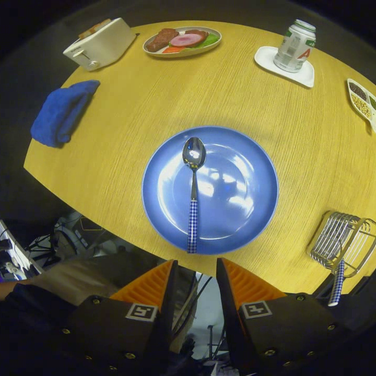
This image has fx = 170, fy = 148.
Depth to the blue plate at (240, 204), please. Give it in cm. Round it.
It's roughly 25 centimeters from the lens.
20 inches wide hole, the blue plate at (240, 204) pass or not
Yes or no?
Yes.
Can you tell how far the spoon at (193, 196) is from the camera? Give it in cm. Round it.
Roughly 25 centimeters from the viewpoint.
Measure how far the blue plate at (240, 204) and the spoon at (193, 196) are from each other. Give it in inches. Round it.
~3 inches
